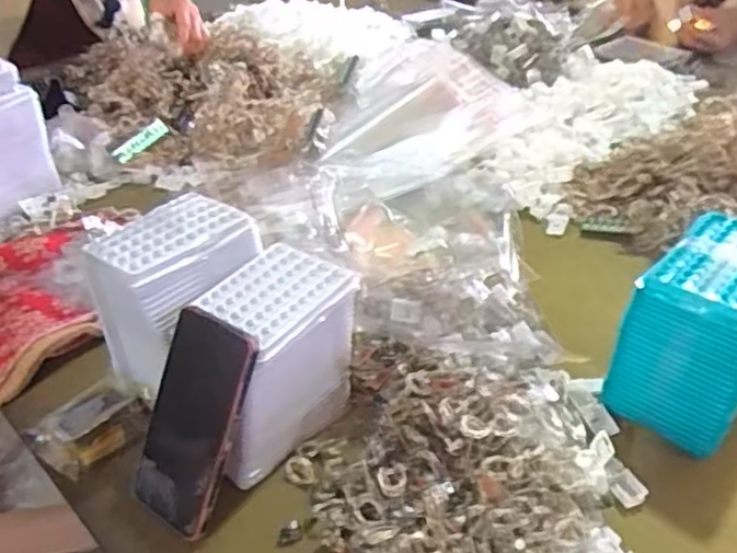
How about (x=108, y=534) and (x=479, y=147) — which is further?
(x=479, y=147)

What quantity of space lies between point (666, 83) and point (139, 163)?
797 millimetres

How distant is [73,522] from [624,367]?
0.895 metres

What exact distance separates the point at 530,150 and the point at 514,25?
233mm

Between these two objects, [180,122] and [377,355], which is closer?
[377,355]

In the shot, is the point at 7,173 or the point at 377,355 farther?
the point at 7,173

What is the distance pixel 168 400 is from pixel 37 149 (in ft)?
1.659

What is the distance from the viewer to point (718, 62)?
1277 mm

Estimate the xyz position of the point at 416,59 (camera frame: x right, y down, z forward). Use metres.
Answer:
(0.074, -0.341, 1.129)

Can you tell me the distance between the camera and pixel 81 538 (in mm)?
1075

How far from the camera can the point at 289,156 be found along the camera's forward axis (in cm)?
102.2

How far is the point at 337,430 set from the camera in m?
0.637

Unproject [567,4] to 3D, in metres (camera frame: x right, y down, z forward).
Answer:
(0.290, -0.400, 1.079)

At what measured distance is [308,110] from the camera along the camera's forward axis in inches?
43.79

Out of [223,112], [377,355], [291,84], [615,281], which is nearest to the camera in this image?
[377,355]

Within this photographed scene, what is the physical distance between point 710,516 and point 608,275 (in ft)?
0.955

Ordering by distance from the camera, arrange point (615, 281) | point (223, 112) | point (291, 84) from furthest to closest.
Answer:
point (291, 84)
point (223, 112)
point (615, 281)

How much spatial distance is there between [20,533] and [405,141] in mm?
845

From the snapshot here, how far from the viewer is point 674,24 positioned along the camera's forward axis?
4.374 ft

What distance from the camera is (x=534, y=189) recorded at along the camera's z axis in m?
0.910

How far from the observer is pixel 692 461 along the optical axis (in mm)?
606

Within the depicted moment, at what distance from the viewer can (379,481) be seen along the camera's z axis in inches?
20.68

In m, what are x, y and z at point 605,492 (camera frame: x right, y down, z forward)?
(0.172, 0.158, 0.545)
